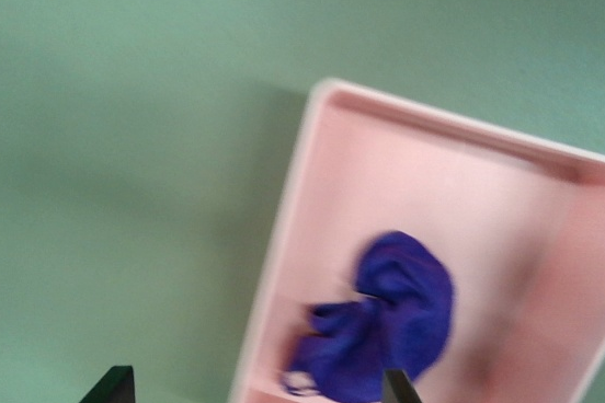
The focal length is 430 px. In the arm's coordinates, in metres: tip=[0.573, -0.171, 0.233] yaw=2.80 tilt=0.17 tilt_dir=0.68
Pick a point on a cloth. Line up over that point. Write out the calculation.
Cloth: pixel (394, 326)
Spot straight below the gripper: (298, 224)
Offset right in the image ≈ 0.082 m
Offset up in the image ≈ -0.072 m
Image right, in the arm's axes = (cos(yaw), sin(yaw)) = (cos(2.80), sin(2.80)) = (-0.942, 0.335)
Image up, in the arm's axes = (-sin(yaw), cos(yaw)) = (-0.335, -0.942)
Move = offset right × image right + offset up × image up = 0.082 × (-0.942, 0.335) + (-0.072) × (-0.335, -0.942) = (-0.053, 0.095) m
New position = tip + move = (0.573, -0.171) + (-0.053, 0.095) = (0.520, -0.076) m
Length of the move = √((-0.053)² + 0.095²) = 0.109 m
Lined up before moving (within 0.02 m)? 0.109 ≥ 0.02, so no
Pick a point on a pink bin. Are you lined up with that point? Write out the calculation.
Pink bin: pixel (527, 217)
Spot straight below the gripper: (298, 224)
Offset right in the image ≈ 0.199 m
Offset up in the image ≈ 0.009 m
Image right, in the arm's axes = (cos(yaw), sin(yaw)) = (cos(2.80), sin(2.80)) = (-0.942, 0.335)
Image up, in the arm's axes = (-sin(yaw), cos(yaw)) = (-0.335, -0.942)
Move = offset right × image right + offset up × image up = 0.199 × (-0.942, 0.335) + 0.009 × (-0.335, -0.942) = (-0.190, 0.058) m
New position = tip + move = (0.573, -0.171) + (-0.190, 0.058) = (0.383, -0.113) m
Length of the move = √((-0.190)² + 0.058²) = 0.199 m
Lined up (within 0.02 m)? 0.199 ≥ 0.02, so no
